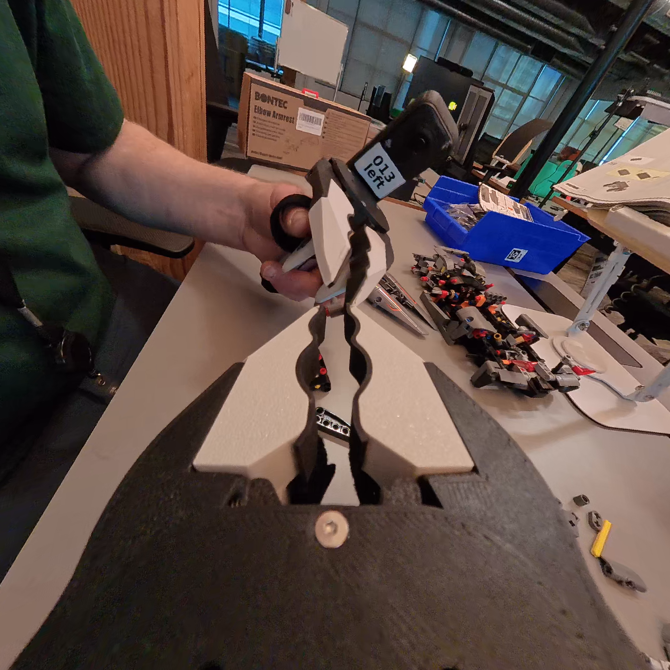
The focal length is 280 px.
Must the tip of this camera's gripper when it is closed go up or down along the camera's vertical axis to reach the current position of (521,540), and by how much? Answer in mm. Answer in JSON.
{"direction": "down", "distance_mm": 53}

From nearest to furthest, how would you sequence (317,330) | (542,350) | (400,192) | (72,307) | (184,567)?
1. (184,567)
2. (317,330)
3. (72,307)
4. (542,350)
5. (400,192)

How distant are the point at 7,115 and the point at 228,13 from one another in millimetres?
6997

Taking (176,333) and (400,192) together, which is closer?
(176,333)

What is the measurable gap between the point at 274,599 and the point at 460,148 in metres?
1.962

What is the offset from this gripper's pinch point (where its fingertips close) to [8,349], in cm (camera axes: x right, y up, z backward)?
(-20.7, -2.4, -2.5)

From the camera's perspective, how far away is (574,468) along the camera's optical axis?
263mm

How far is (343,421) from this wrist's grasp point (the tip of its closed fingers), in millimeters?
113

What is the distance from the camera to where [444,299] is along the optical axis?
407 mm

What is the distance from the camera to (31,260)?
196 mm

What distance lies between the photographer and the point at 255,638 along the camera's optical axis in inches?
1.51

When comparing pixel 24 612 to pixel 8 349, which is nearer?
pixel 24 612

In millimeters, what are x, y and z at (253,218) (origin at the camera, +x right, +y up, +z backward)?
(-80, 114, -276)

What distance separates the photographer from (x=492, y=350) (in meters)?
0.319

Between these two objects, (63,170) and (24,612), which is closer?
(24,612)

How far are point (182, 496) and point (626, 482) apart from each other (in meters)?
0.390

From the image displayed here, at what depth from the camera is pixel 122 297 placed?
32.9cm

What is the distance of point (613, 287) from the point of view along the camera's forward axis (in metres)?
1.678

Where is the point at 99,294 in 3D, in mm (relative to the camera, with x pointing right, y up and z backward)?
(-227, 39, -272)

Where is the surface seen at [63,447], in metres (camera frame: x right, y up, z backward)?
(-0.220, -0.091, -0.228)

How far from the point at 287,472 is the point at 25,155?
27.9cm

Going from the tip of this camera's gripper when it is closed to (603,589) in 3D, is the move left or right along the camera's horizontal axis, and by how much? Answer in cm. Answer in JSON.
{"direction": "right", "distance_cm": 18.2}

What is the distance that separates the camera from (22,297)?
185 millimetres

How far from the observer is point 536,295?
0.560m

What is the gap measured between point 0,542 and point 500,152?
368.0 cm

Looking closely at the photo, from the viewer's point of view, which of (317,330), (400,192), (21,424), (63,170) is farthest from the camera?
(400,192)
